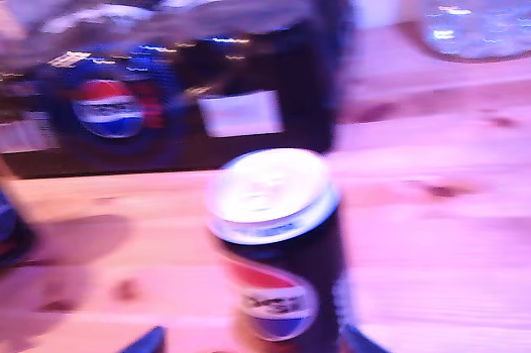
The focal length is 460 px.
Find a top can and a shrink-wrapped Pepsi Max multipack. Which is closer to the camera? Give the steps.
Top can: pixel (272, 196), depth ≈ 20.3 cm
Shrink-wrapped Pepsi Max multipack: pixel (173, 85), depth ≈ 39.5 cm
Depths: 20.3 < 39.5
Closer to the camera: top can
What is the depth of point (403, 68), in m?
0.49
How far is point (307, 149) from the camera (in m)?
0.40
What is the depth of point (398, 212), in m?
0.34
